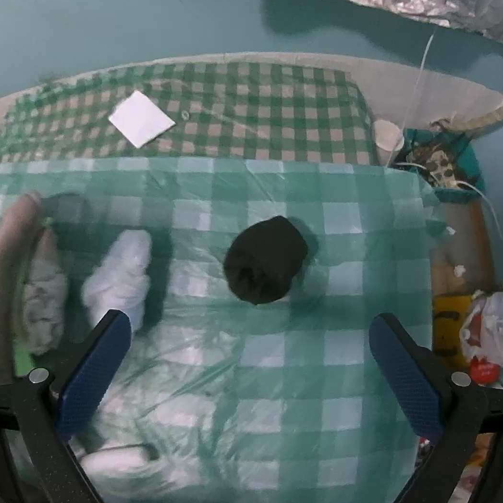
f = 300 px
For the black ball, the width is 5.5 cm.
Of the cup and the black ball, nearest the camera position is the black ball.
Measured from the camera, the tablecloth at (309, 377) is 21.8 cm away.
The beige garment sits 18.6 cm from the camera.
